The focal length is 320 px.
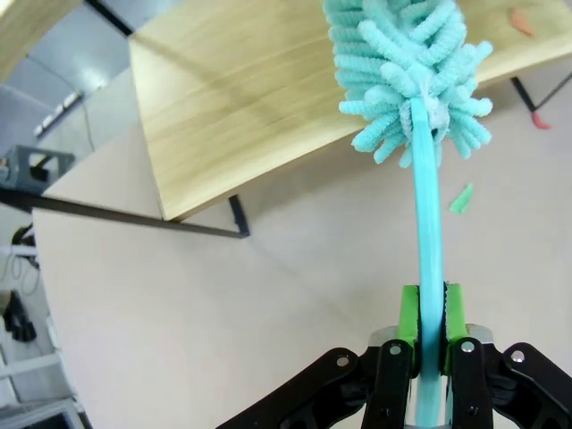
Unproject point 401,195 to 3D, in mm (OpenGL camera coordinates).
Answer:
(121, 39, -344)

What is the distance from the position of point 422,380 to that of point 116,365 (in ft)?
1.444

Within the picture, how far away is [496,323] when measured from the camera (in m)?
0.310

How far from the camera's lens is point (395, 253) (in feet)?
1.114

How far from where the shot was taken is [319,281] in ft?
1.159

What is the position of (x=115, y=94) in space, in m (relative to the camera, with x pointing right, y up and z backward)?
(-1.073, 0.826, -1.636)

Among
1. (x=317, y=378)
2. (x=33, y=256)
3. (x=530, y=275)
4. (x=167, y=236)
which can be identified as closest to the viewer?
(x=317, y=378)

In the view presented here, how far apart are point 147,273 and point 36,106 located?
2288 millimetres

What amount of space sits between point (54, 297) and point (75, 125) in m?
1.786

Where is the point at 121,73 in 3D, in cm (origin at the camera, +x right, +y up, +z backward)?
(-106.1, 97.5, -165.1)

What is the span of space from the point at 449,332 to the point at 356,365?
38 millimetres

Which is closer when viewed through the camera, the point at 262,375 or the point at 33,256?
the point at 262,375

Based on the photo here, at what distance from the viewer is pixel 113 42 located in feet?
4.943

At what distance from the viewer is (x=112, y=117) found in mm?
1617

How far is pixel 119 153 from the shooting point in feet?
1.392

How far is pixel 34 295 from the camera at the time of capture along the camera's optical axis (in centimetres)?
169.7

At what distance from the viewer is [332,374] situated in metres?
0.096

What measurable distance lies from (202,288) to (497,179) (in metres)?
0.380

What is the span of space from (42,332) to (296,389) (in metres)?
2.414

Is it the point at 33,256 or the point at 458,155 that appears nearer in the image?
the point at 458,155

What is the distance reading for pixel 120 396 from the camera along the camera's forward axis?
15.37 inches

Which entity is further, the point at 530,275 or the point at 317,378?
the point at 530,275

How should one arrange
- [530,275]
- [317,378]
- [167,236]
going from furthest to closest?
[167,236]
[530,275]
[317,378]
